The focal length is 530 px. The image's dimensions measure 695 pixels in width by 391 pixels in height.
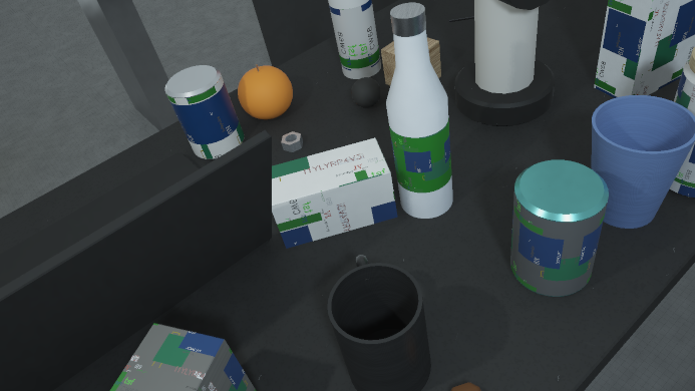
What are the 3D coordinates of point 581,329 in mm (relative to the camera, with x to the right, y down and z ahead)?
(205, 117, 466)

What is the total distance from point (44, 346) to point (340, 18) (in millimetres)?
550

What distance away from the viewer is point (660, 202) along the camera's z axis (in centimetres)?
50.9

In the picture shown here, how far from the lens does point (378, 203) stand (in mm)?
578

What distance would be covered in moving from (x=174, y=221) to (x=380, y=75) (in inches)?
19.48

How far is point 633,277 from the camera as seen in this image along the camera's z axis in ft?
1.62

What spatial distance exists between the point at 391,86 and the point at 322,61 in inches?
15.96

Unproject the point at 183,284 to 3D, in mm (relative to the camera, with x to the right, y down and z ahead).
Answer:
(-161, 87, 524)

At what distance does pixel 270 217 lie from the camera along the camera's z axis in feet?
1.79

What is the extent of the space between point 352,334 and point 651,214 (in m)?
0.32

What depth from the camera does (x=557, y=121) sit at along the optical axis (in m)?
0.67

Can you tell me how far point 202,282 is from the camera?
0.56 meters

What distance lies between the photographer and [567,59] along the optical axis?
764 millimetres

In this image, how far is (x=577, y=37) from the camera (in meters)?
0.80

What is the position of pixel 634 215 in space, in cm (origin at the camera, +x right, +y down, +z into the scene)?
(28.0, 1.9, 51.6)

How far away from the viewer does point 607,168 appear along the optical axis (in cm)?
49.1
